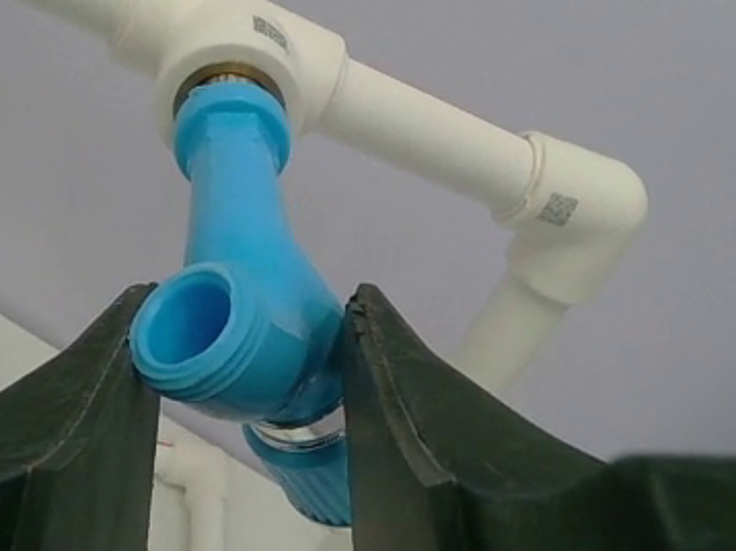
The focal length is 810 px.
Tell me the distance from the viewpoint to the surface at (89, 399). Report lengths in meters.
The surface at (89, 399) sits about 0.089 m away.

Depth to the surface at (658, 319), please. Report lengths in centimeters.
54.4 cm, roughly.

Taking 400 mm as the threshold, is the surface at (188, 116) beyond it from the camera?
no

